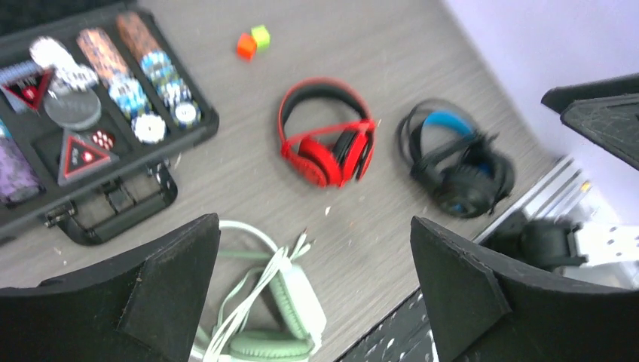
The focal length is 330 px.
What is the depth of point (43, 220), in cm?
37.7
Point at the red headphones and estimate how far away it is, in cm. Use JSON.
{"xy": [329, 166], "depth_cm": 46.5}
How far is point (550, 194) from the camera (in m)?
0.686
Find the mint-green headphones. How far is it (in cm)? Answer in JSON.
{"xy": [238, 345], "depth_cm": 38.3}
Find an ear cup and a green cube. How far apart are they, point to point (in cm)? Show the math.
Ear cup: at (258, 346), depth ≈ 37.1 cm
Green cube: at (260, 34), depth ≈ 54.7 cm
Gap across the image ≈ 43.9 cm
Depth gap = 54.7 − 37.1 = 17.6 cm
Straight-line distance = √(gap across the image² + depth gap²) = √(43.9² + 17.6²) = 47.3 cm
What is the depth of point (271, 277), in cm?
41.0
